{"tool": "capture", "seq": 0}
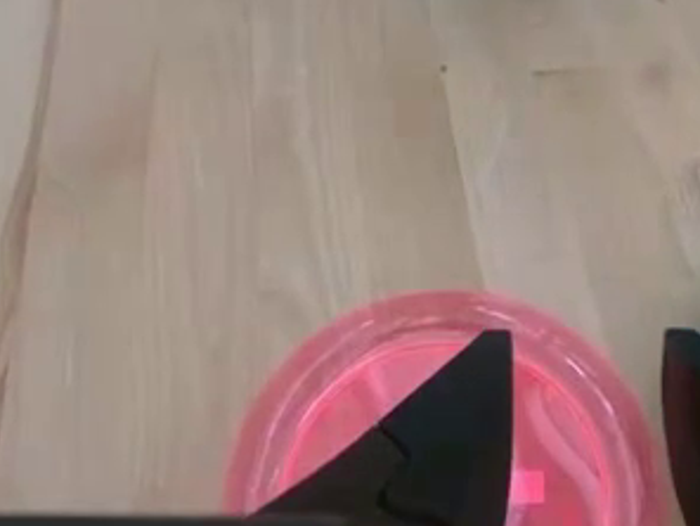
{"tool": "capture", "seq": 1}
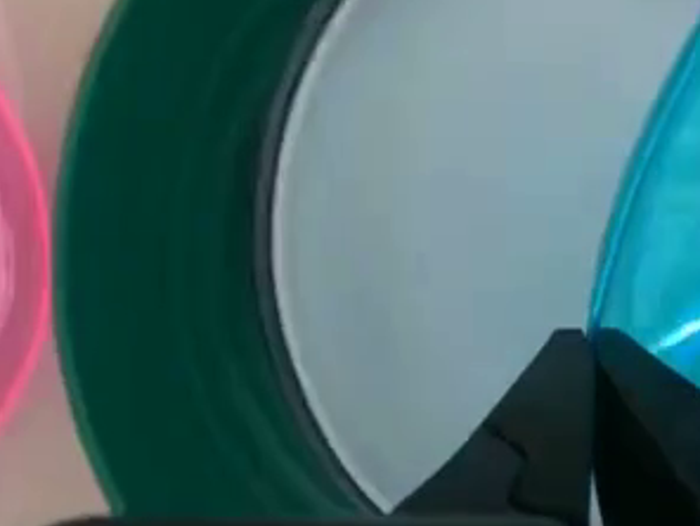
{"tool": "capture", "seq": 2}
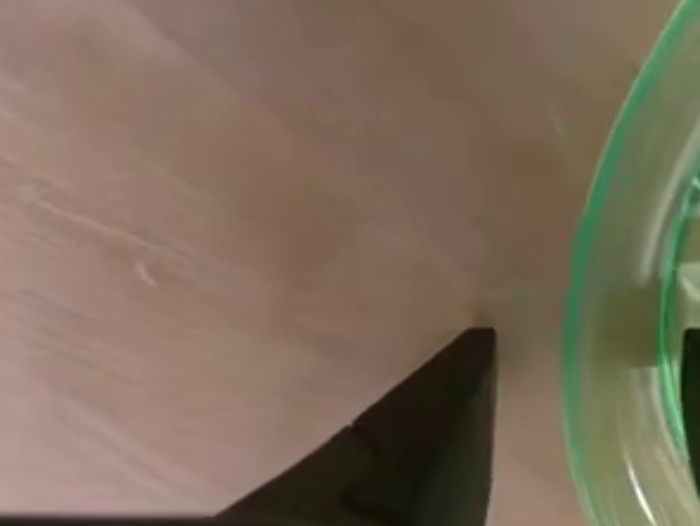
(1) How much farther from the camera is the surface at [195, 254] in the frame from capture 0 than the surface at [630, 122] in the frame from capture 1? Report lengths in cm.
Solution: 15.6 cm.
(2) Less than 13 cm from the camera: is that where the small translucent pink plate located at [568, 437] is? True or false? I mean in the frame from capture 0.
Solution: False.
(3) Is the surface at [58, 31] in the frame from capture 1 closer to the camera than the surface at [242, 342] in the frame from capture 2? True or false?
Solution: False.
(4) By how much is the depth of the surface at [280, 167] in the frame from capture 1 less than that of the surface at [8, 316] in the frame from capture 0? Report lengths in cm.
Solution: 17.8 cm.
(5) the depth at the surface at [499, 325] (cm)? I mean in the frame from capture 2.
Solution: 10.2 cm.
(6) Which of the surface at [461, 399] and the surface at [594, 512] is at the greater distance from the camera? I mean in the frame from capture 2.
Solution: The surface at [594, 512].
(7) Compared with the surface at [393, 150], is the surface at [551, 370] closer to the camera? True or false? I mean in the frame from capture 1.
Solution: True.
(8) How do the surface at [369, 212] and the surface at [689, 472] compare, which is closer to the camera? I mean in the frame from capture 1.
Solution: The surface at [689, 472].
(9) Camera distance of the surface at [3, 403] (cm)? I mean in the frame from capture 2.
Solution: 10.9 cm.
